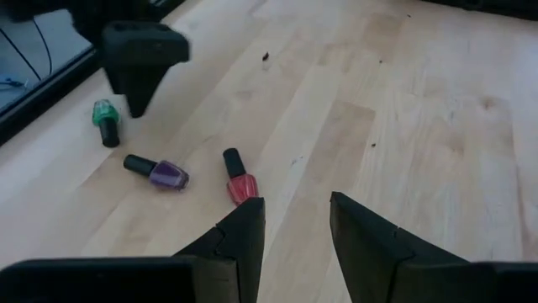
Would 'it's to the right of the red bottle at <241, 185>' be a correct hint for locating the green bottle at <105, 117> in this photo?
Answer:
no
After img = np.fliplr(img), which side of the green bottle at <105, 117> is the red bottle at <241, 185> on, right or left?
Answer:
left
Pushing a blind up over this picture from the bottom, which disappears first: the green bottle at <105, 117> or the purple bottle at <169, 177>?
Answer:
the purple bottle
